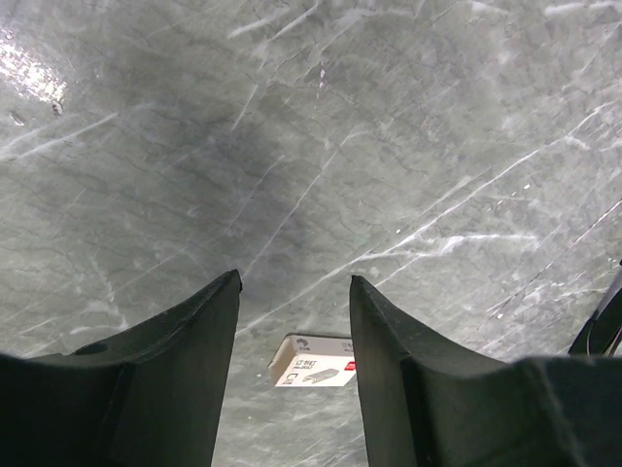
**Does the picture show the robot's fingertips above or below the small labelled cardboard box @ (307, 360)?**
The robot's fingertips appear above the small labelled cardboard box @ (307, 360) in the picture.

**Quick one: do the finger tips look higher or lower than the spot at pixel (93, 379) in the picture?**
In the picture, the finger tips appear higher than the spot at pixel (93, 379).

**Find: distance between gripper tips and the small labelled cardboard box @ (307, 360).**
93 millimetres from the fingertips.

